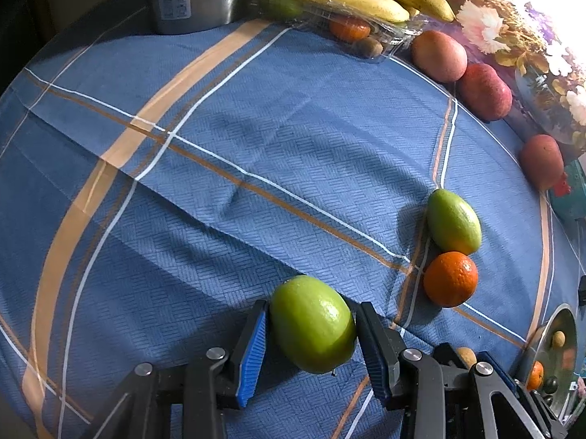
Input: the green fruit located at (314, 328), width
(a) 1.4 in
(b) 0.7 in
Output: a
